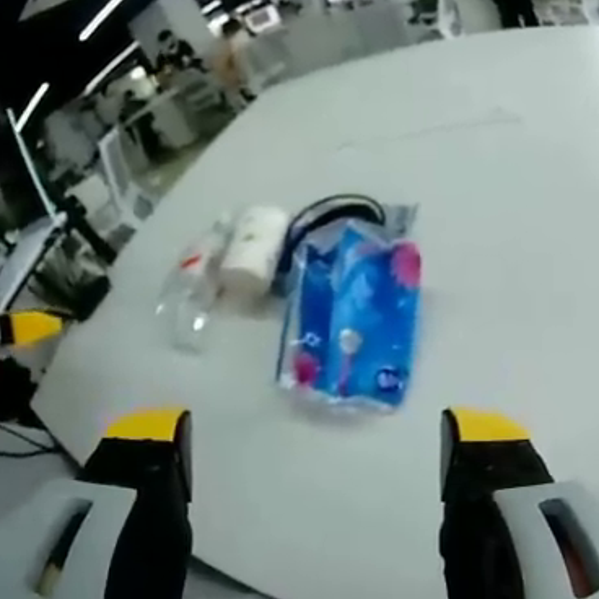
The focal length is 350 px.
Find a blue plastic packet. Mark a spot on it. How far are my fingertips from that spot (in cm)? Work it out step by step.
Where the fingertips would meet: pixel (337, 397), depth ≈ 12.8 cm
Blue plastic packet: pixel (349, 327), depth ≈ 25.2 cm
Forward = object depth − fingertip depth = 25.2 − 12.8 = 12.4 cm
Right of the fingertips ≈ 1.9 cm
Down from the fingertips ≈ -0.2 cm
Total distance = √(forward² + right² + down²) = √(12.4² + 1.9² + (-0.2)²) = 12.5 cm
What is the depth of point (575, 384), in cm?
17.0
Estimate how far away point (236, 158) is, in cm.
72.0
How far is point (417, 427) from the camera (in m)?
0.207
